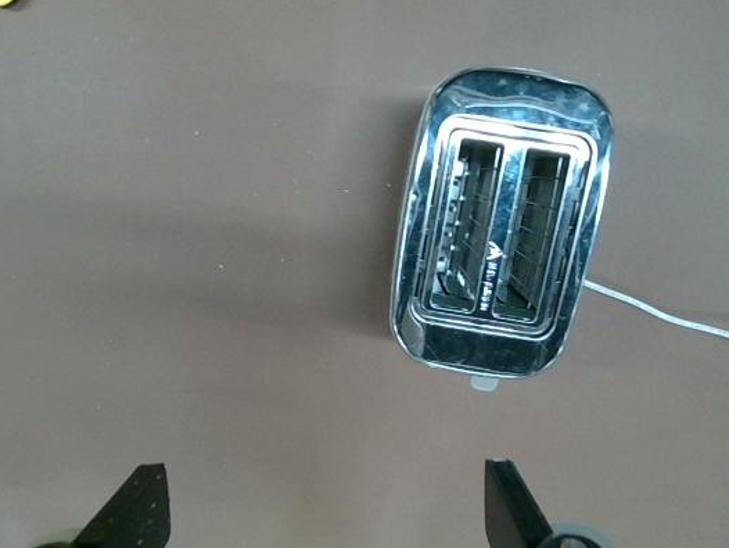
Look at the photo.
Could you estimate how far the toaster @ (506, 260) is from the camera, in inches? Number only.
17.2

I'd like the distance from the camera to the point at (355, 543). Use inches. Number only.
27.4

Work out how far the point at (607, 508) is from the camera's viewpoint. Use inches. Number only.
26.3

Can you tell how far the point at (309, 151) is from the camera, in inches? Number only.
23.8

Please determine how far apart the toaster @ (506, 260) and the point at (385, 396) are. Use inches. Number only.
11.3

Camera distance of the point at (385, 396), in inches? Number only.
25.8

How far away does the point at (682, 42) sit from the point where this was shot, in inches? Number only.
22.1

